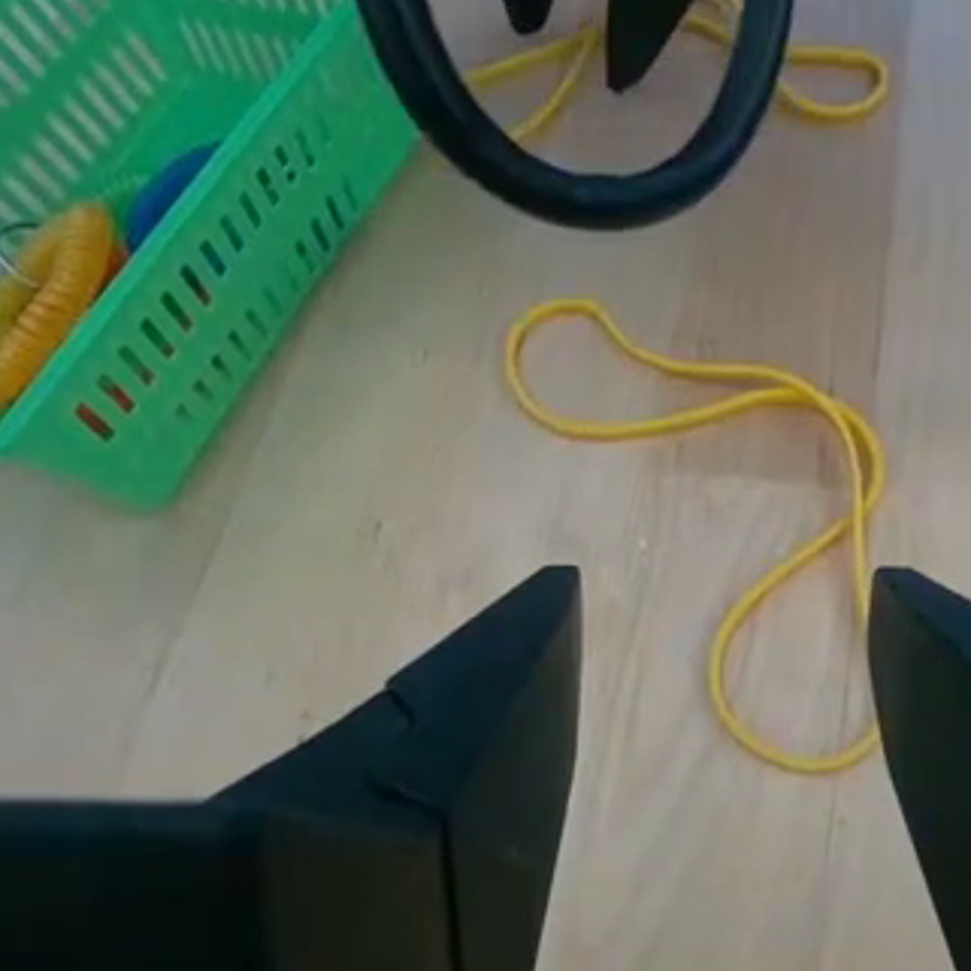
[request] What's the spacing between the jaw tips and the green basket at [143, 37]?
1: 26.9 cm
2: 87.0 cm
3: 48.3 cm
[reply] 1
